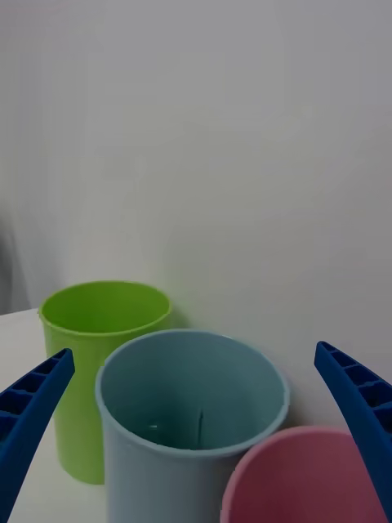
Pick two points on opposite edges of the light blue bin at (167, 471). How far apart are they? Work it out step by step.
Actual size ≈ 13.2 cm
Edge pixels: (103, 426), (280, 426)
Size in the image = 280 - 103 = 177 px
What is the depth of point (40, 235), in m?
0.95
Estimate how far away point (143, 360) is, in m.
0.34
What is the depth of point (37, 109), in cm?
79.7
